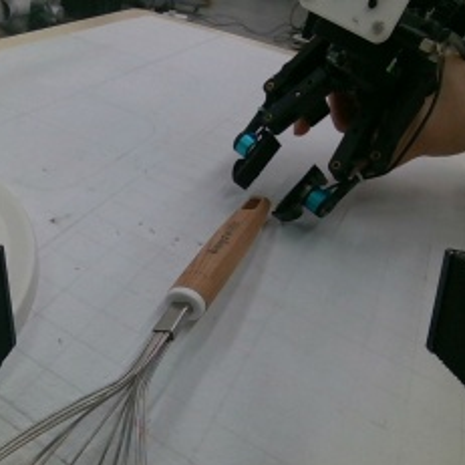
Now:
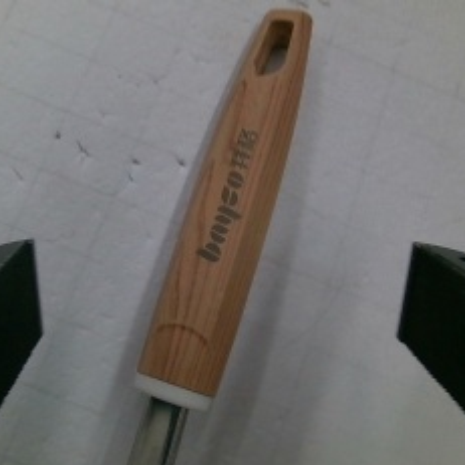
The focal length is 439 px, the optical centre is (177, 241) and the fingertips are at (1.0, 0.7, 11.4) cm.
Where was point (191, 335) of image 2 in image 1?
[200, 274]
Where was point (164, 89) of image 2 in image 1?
[195, 218]
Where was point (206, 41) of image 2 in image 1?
[219, 206]
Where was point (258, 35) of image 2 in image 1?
[244, 202]
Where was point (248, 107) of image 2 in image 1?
[237, 216]
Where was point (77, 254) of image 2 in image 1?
[140, 265]
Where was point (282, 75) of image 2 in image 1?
[255, 211]
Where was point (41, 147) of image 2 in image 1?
[131, 226]
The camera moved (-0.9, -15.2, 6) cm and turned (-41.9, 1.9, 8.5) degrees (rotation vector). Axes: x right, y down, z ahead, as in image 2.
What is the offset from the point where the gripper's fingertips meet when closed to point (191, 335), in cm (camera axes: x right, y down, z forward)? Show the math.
Same point in image 1: (200, 274)
Lens distortion: small
With the camera's turn undone = (200, 274) rotated by (41.9, -1.9, -8.5) degrees = (165, -99)
Shift in y = -99 - 335 = -434 px
Pixels from centre = -99 - 241 = -340 px
Depth = (focal length * move down - pixels from centre * move ahead) / shift = (439 * (-15.2) - (-340) * 6) / (-434) = (-6672.8 - (-2040)) / (-434) = -4632.8 / (-434) = 10.7 cm
Right of the camera = (x - centre x) * depth / focal length = (191 - 177) * 10.7 / 439 = 0.3 cm
Down from the camera = (y - centre y) * depth / focal length = (335 - 241) * 10.7 / 439 = 2.3 cm
Offset = (right, down, depth) - fingertips = (0.3, 2.3, 10.7) - (1.0, 0.7, 11.4) = (-0.7, 1.6, -0.7) cm
Would the fingertips close on that exact spot? maybe
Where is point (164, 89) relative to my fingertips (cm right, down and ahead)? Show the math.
Same point in image 1: (195, 218)
Lens distortion: small
With the camera's turn undone = (195, 218) rotated by (41.9, -1.9, -8.5) degrees = (147, -197)
Shift in y = -197 - 89 = -286 px
Pixels from centre = -197 - 241 = -438 px
Depth = (focal length * move down - pixels from centre * move ahead) / shift = (439 * (-15.2) - (-438) * 6) / (-286) = (-6672.8 - (-2628)) / (-286) = -4044.8 / (-286) = 14.1 cm
Right of the camera = (x - centre x) * depth / focal length = (164 - 177) * 14.1 / 439 = -0.4 cm
Down from the camera = (y - centre y) * depth / focal length = (89 - 241) * 14.1 / 439 = -4.9 cm
Offset = (right, down, depth) - fingertips = (-0.4, -4.9, 14.1) - (1.0, 0.7, 11.4) = (-1.4, -5.6, 2.7) cm
Would the fingertips close on that exact spot? no
